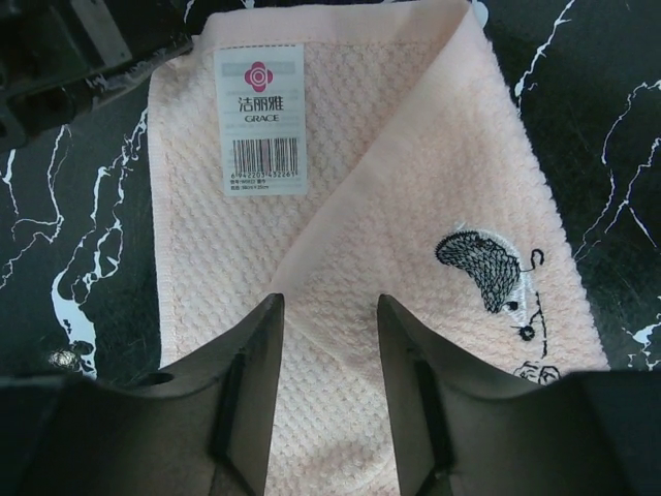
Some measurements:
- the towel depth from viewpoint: 0.15 m
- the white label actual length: 0.05 m
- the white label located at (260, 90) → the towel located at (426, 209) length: 0.08 m
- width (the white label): 0.03 m
